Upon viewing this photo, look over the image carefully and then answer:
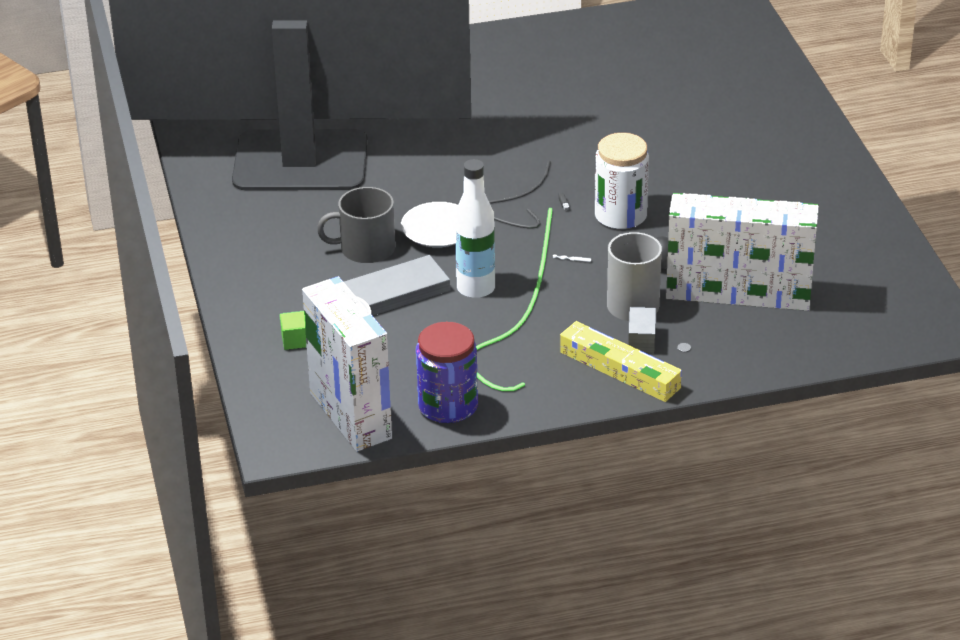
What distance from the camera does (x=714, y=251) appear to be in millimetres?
3736

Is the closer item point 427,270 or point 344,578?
point 427,270

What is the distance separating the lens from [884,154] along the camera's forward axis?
548.2 centimetres

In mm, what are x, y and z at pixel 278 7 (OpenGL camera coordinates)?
(-324, 502, -3927)

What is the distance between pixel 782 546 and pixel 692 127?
2.729 feet

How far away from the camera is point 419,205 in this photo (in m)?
4.01

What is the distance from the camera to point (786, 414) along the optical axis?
4786 mm

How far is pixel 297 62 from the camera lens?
396.0 cm

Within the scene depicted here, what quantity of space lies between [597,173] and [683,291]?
259 mm

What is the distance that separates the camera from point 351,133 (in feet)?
13.66

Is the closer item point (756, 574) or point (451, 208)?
point (451, 208)

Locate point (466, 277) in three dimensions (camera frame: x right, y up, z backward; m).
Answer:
(-0.021, 0.066, -3.798)

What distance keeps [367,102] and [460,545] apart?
0.92 metres

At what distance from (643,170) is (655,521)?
2.964 feet

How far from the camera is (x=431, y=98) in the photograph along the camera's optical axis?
4031mm

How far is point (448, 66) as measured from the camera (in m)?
3.99

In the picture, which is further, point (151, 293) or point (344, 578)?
point (344, 578)
